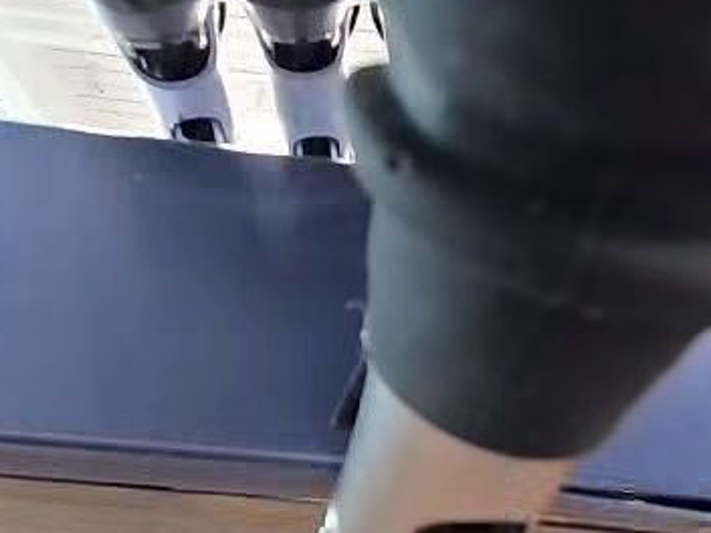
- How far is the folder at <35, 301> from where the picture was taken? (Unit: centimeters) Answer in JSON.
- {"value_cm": 10.2}
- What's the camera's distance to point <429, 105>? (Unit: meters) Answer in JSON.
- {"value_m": 0.054}
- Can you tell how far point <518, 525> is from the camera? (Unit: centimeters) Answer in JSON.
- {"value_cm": 7.4}
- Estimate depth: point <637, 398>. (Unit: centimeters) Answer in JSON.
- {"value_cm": 6.4}
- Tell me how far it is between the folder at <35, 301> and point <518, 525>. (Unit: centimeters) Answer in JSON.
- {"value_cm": 8.2}
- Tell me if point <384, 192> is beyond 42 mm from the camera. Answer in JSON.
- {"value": true}
